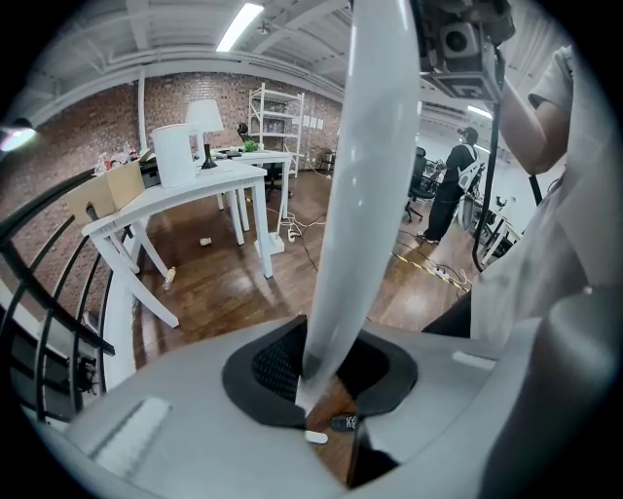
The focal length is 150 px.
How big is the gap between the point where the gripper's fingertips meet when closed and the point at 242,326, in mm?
894

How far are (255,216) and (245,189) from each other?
7.170 feet

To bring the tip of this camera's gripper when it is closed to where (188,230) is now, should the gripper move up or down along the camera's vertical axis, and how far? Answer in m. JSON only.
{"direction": "up", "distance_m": 0.220}

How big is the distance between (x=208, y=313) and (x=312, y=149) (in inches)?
185.33

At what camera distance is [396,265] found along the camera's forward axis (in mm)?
1326

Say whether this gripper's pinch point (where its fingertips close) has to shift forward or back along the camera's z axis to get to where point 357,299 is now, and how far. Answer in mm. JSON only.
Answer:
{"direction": "back", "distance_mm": 45}

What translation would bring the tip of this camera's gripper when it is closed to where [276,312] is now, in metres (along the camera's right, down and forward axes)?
(-0.233, 0.380, 0.763)

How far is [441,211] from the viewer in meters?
1.510

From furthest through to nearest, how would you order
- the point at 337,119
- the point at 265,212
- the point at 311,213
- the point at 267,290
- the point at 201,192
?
the point at 337,119
the point at 311,213
the point at 267,290
the point at 265,212
the point at 201,192

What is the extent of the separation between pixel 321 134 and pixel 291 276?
4.592 metres

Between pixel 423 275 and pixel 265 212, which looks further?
pixel 423 275

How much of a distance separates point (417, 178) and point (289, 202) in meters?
2.220

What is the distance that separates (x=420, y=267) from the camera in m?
1.328

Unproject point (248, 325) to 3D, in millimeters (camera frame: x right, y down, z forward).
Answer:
(-383, 486, 780)

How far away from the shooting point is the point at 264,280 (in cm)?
106.0

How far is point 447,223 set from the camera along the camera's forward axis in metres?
1.542

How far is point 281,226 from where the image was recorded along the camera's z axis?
1.671 metres

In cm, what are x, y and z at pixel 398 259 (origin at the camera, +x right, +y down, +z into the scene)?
(90.0, 15.9, 139.8)

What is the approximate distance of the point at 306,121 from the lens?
3372mm

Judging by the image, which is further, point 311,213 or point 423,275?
point 311,213

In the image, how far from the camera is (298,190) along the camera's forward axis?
2.734 m

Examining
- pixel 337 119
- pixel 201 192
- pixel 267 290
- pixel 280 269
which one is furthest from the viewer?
pixel 337 119

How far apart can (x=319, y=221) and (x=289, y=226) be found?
1.321 ft

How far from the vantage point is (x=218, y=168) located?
2.165ft

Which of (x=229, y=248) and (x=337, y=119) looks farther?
(x=337, y=119)

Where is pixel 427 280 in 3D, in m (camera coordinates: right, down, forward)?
(1.122, 0.348, 1.191)

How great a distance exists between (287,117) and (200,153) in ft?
10.639
